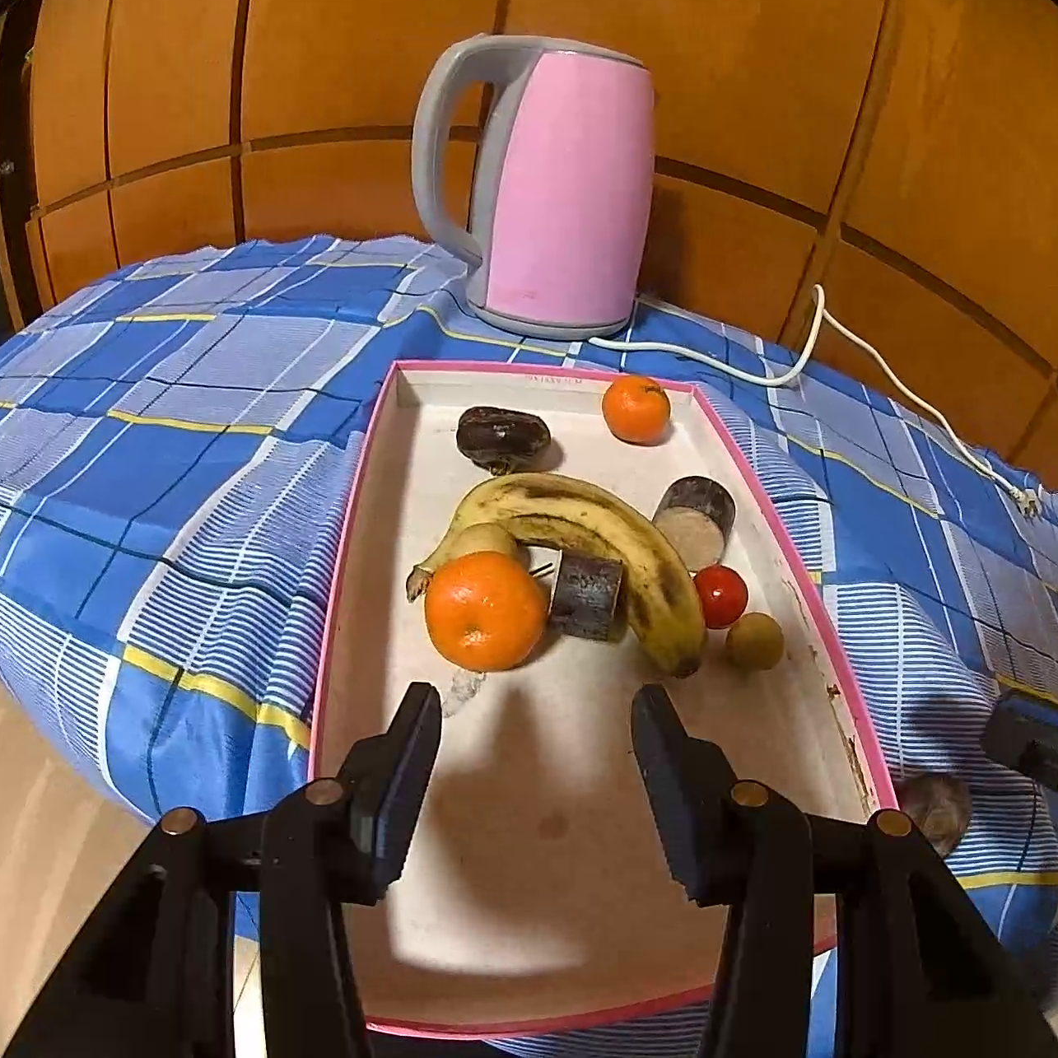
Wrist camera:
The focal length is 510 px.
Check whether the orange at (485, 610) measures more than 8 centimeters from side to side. No
